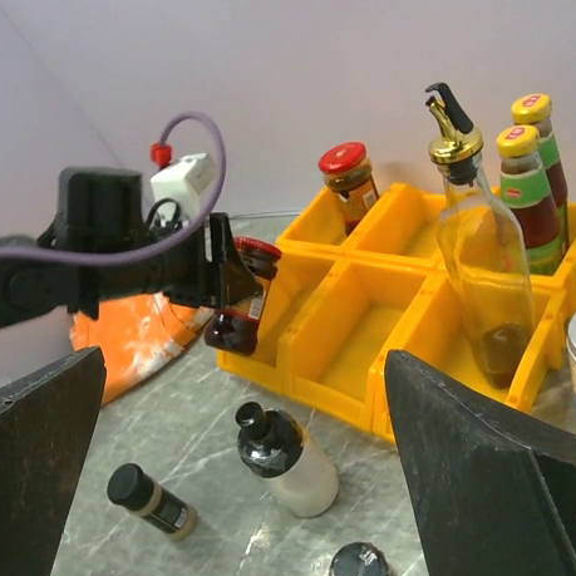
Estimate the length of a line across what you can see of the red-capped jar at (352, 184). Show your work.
True size ≈ 5.2 cm
Edges: (334, 193), (371, 177)
Size in the image = sqrt((371 - 334)^2 + (193 - 177)^2) = 40 px
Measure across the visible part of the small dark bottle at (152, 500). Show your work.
True size ≈ 3.4 cm
Edges: (142, 517), (162, 487)
Size in the image = sqrt((162 - 142)^2 + (517 - 487)^2) = 36 px
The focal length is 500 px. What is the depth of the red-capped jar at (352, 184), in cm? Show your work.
Depth = focal length * true size / size in the image = 500 * 5.2 / 40 = 65.0 cm
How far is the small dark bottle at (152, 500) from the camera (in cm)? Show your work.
Depth = focal length * true size / size in the image = 500 * 3.4 / 36 = 47.2 cm
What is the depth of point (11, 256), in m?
0.39
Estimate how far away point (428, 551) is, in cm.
11.2
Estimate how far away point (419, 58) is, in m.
0.57
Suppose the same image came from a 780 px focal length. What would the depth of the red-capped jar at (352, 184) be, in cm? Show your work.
Depth = focal length * true size / size in the image = 780 * 5.2 / 40 = 101.4 cm
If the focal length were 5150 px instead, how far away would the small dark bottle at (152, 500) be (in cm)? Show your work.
Depth = focal length * true size / size in the image = 5150 * 3.4 / 36 = 486.4 cm
